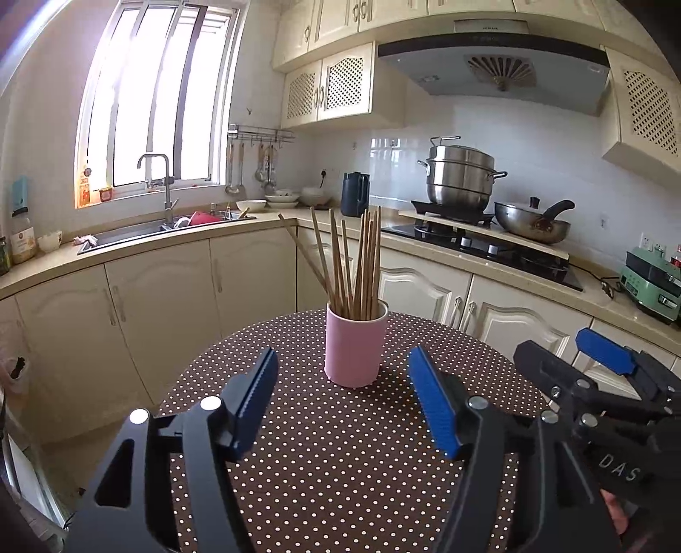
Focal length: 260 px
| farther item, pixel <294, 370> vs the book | not in frame |
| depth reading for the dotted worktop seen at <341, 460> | 9.6 in |
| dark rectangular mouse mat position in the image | dark rectangular mouse mat not visible |
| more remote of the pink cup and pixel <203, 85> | pixel <203, 85> |
